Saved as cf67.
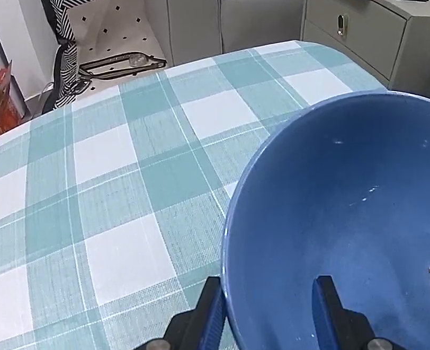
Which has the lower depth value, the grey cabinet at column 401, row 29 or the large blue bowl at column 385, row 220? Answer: large blue bowl
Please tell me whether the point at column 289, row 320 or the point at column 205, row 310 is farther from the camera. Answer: point at column 289, row 320
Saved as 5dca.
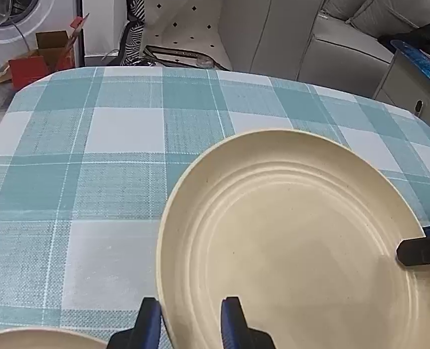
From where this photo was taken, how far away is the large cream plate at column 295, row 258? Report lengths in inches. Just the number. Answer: 7.0
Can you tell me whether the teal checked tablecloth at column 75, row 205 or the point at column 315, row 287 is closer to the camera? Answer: point at column 315, row 287
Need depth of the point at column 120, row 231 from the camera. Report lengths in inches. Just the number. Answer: 8.6
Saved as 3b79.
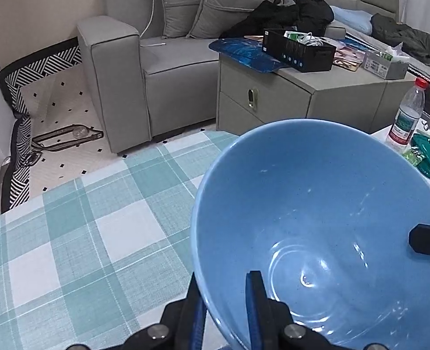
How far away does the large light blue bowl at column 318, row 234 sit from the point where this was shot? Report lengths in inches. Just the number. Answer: 7.5
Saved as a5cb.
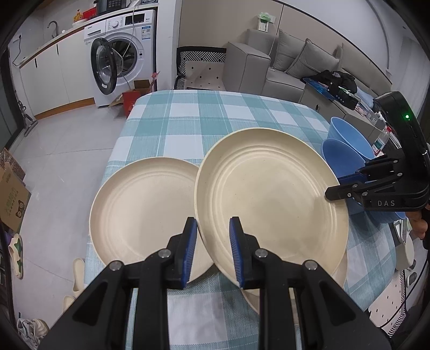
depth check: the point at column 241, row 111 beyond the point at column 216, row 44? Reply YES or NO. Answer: NO
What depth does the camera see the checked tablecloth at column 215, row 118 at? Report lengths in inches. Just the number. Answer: 15.6
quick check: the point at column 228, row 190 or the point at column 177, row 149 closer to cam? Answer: point at column 228, row 190
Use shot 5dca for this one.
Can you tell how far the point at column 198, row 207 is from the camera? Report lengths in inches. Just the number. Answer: 6.7
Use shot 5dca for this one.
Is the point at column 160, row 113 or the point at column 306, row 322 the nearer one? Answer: point at column 306, row 322
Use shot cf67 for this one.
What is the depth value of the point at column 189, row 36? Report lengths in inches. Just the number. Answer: 42.2
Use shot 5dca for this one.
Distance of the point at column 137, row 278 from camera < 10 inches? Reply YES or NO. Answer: YES
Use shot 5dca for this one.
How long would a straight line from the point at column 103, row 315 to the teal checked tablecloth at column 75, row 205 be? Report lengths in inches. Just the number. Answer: 3.7
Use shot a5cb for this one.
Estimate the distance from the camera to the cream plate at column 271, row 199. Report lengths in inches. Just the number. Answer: 7.0
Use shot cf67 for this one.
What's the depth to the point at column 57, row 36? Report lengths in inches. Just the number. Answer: 59.4
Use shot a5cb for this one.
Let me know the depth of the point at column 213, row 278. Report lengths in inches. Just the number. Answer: 7.2
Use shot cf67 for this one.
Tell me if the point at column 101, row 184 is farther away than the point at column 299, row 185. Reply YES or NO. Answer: YES
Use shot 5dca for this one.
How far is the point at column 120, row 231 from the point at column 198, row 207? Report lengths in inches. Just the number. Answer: 3.2
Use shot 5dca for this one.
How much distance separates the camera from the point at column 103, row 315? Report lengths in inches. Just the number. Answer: 6.8
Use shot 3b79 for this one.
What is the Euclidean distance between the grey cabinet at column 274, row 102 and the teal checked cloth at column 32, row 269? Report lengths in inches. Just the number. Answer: 26.1
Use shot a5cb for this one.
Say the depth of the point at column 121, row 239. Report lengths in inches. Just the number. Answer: 7.5
